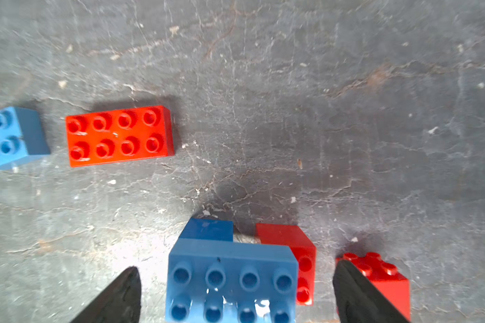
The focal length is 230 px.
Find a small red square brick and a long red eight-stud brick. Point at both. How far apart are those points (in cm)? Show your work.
Small red square brick: at (382, 279), depth: about 14.2 cm
Long red eight-stud brick: at (120, 135), depth: about 15.2 cm
Gap across the image: about 18.5 cm
Depth gap = 15.2 - 14.2 = 1.0 cm
Distance = sqrt(gap across the image^2 + depth gap^2) = sqrt(18.5^2 + 1.0^2) = 18.5 cm
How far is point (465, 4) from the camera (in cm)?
17.2
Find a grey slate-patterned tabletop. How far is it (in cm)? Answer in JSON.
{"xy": [375, 60], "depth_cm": 17.1}
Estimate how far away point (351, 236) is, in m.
0.172
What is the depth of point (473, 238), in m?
0.173
